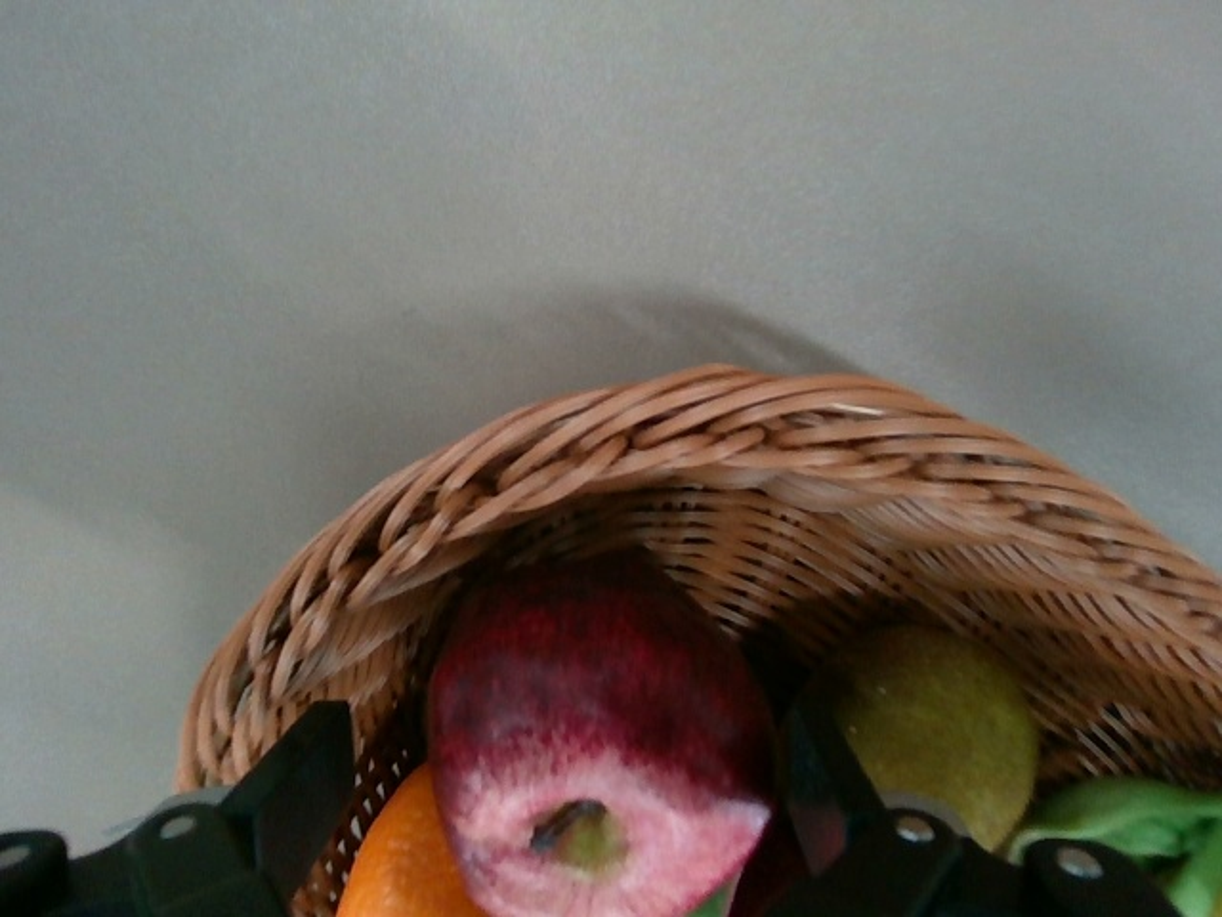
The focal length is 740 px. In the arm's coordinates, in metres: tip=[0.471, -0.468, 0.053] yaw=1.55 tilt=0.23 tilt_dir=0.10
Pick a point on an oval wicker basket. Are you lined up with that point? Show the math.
Oval wicker basket: pixel (821, 507)
Where the gripper would land: (570, 746)
Offset right in the picture ~ 0.064 m
Offset up in the picture ~ 0.041 m
Picture right, in the arm's axes = (cos(yaw), sin(yaw)) = (cos(1.55), sin(1.55)) = (0.021, 1.000)
Picture up, in the arm's axes = (-sin(yaw), cos(yaw)) = (-1.000, 0.021)
Move = offset right * picture right + offset up * picture up = 0.064 * (0.021, 1.000) + 0.041 * (-1.000, 0.021) = (-0.040, 0.065) m
Target = tip + move = (0.471, -0.468) + (-0.040, 0.065) = (0.431, -0.403) m
Distance to move = sqrt((-0.040)**2 + 0.065**2) = 0.076 m
Lined up (within 0.02 m)? 0.076 >= 0.02, so no
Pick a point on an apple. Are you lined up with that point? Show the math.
Apple: pixel (604, 740)
Where the gripper would land: (570, 746)
Offset right in the picture ~ 0.008 m
Offset up in the picture ~ 0.023 m
Picture right, in the arm's axes = (cos(yaw), sin(yaw)) = (cos(1.55), sin(1.55)) = (0.021, 1.000)
Picture up, in the arm's axes = (-sin(yaw), cos(yaw)) = (-1.000, 0.021)
Move = offset right * picture right + offset up * picture up = 0.008 * (0.021, 1.000) + 0.023 * (-1.000, 0.021) = (-0.023, 0.008) m
Target = tip + move = (0.471, -0.468) + (-0.023, 0.008) = (0.448, -0.460) m
Distance to move = sqrt((-0.023)**2 + 0.008**2) = 0.024 m
Lined up (within 0.02 m)? 0.024 >= 0.02, so no
